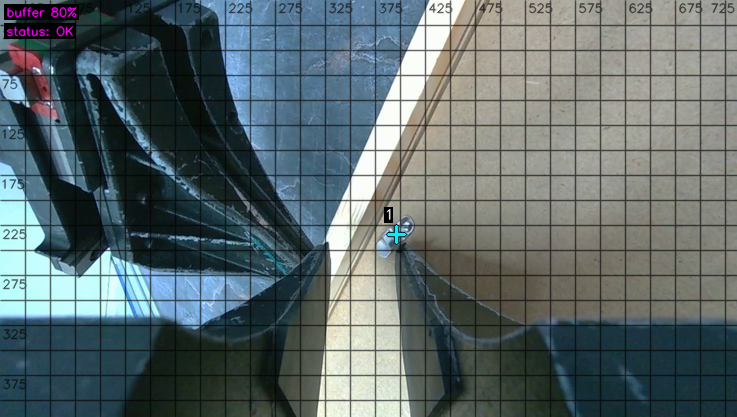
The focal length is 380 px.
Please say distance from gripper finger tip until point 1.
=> 16 mm
